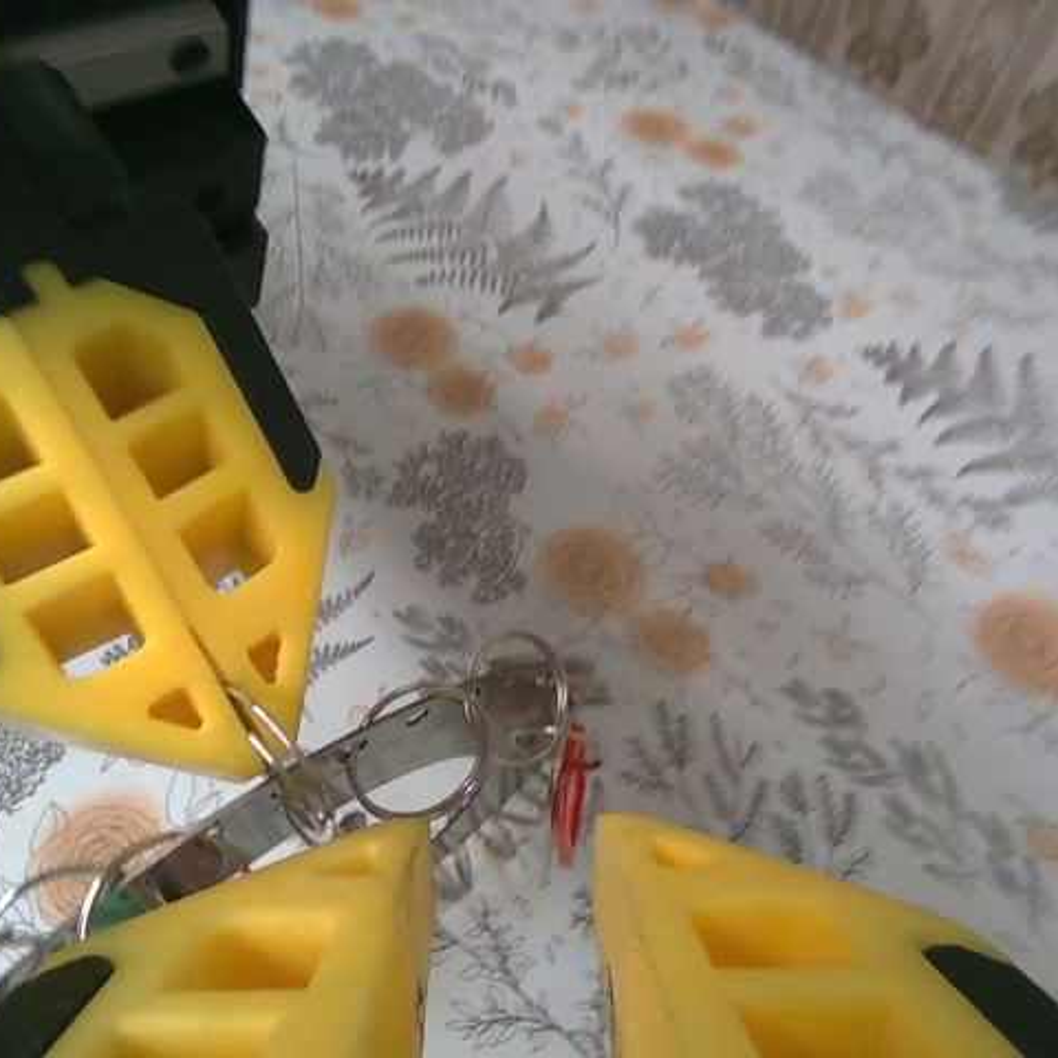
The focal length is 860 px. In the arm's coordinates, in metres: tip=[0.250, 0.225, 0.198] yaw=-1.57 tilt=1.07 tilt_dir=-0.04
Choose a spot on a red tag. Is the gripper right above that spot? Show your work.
Red tag: pixel (565, 836)
Going straight down, the gripper lands at: (464, 1041)
Error right in the picture ≈ 0.030 m
Error up in the picture ≈ 0.055 m
Picture right, in the arm's axes = (cos(yaw), sin(yaw)) = (cos(-1.57), sin(-1.57)) = (0.001, -1.000)
Picture up, in the arm's axes = (-sin(yaw), cos(yaw)) = (1.000, 0.001)
Move = error right · picture right + error up · picture up = 0.030 · (0.001, -1.000) + 0.055 · (1.000, 0.001) = (0.055, -0.030) m
Goal = tip + move = (0.250, 0.225) + (0.055, -0.030) = (0.305, 0.195) m
Length of the move = √(0.055² + (-0.030)²) = 0.063 m
Lined up (within 0.02 m)? 0.063 ≥ 0.02, so no
